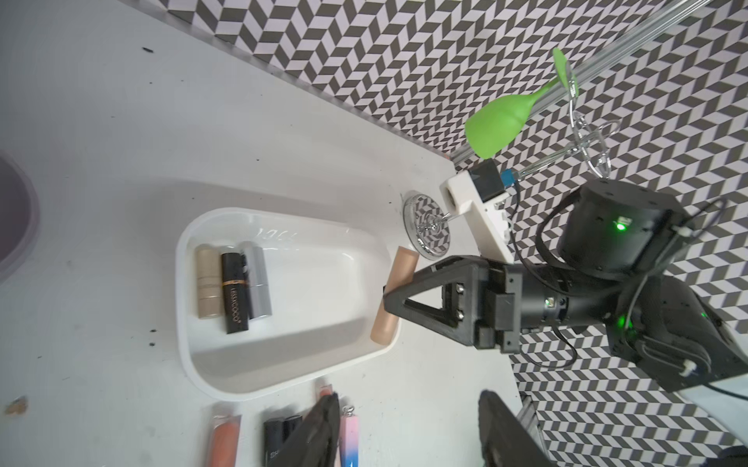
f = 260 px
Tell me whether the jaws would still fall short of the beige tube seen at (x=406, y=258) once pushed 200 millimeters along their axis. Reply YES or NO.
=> NO
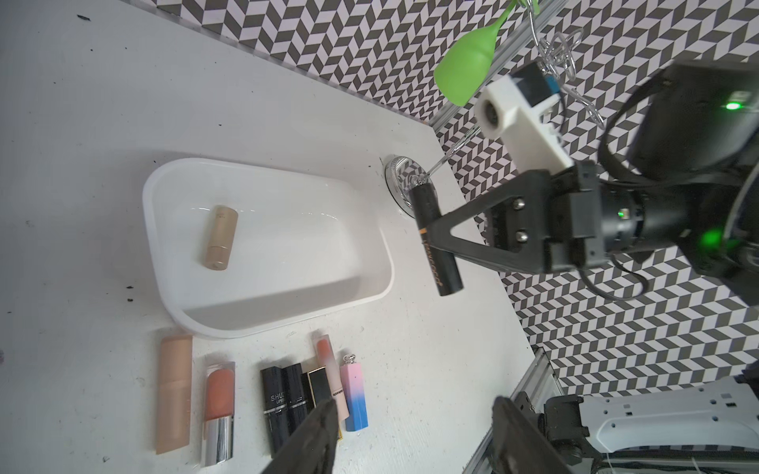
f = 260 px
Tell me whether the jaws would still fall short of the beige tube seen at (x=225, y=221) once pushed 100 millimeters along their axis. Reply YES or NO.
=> YES
